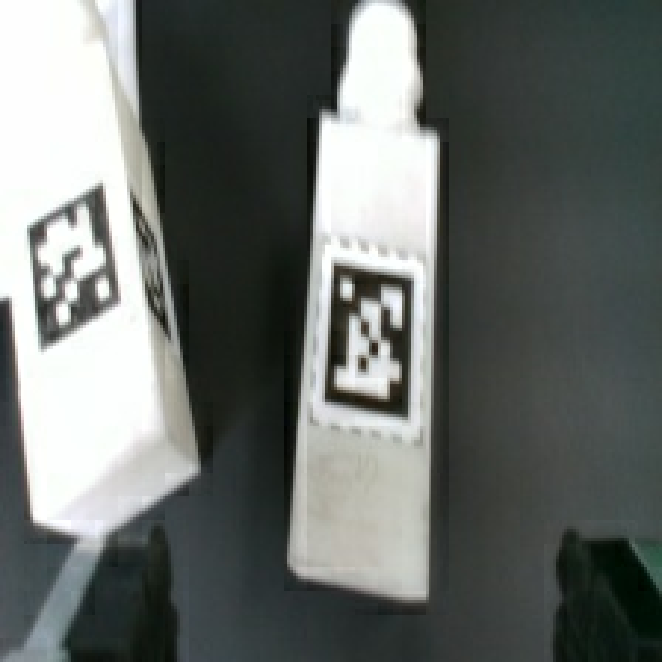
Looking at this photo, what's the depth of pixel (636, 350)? Approximately 0.140 meters.
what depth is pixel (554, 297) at Estimated at 0.143 meters.
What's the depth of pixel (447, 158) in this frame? It's roughly 0.152 meters from the lens.
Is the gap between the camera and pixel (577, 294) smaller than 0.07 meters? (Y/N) N
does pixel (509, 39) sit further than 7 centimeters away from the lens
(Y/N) Y
